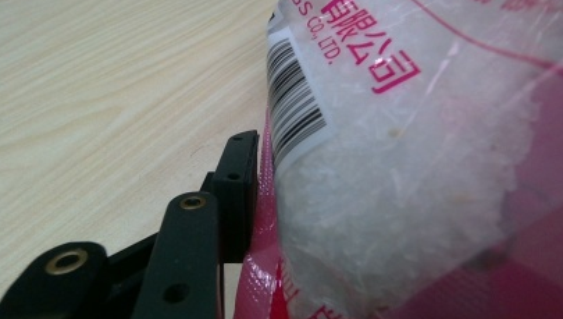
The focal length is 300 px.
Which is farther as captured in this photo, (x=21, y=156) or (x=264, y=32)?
(x=264, y=32)

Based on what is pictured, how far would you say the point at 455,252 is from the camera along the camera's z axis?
5.2cm

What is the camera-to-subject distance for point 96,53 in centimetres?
20.7

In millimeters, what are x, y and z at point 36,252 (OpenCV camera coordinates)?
(-103, 39, 125)

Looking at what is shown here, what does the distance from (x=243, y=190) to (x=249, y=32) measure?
18.7 cm

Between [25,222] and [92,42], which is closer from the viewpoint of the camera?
[25,222]

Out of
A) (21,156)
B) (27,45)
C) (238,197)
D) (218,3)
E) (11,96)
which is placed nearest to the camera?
(238,197)

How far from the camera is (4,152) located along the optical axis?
154 mm

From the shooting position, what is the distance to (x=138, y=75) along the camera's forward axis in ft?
0.642

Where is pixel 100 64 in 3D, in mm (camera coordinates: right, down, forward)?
(-122, -64, 200)

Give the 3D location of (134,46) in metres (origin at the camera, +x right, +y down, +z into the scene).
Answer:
(-0.106, -0.081, 0.214)

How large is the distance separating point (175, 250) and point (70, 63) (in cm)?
20.1

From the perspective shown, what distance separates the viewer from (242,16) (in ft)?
0.817

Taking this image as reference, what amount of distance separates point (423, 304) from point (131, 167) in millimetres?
144

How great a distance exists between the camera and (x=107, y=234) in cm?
13.2

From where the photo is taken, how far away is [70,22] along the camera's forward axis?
0.227 metres

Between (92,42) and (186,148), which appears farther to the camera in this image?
(92,42)

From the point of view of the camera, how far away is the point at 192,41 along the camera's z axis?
0.223 metres

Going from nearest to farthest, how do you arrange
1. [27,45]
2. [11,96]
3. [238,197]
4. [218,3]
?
1. [238,197]
2. [11,96]
3. [27,45]
4. [218,3]

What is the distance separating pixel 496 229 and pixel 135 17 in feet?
0.894

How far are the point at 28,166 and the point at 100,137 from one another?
3.5 centimetres

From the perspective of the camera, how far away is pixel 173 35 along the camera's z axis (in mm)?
226

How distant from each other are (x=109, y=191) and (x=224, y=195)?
0.304 feet
